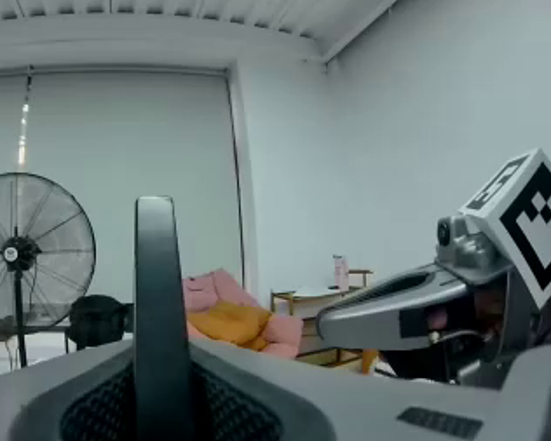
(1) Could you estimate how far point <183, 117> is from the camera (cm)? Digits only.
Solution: 199.2
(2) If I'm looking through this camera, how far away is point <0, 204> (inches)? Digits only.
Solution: 28.2
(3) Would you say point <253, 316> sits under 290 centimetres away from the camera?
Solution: Yep
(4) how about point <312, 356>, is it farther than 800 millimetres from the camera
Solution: Yep
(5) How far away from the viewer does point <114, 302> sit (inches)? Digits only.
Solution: 60.0
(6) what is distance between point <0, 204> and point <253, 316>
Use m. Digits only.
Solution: 1.455
